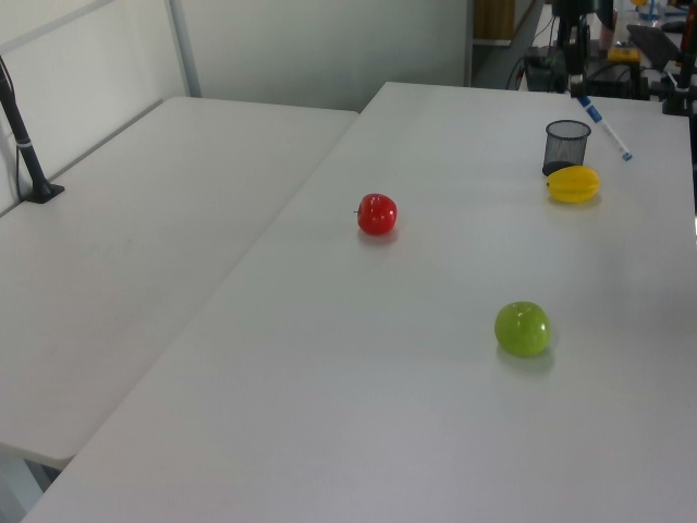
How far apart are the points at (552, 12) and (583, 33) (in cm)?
5.7
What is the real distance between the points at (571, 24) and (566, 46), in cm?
3.8
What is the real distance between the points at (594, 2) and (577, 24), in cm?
3.8
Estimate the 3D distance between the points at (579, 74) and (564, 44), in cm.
6.9
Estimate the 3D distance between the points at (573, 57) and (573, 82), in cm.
5.4
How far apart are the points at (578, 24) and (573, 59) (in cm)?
5.1
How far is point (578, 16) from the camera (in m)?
1.003
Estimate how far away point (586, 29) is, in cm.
102.2
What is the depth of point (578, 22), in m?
1.006
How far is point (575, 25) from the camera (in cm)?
101.1
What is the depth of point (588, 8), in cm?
99.8
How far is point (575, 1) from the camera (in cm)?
99.5
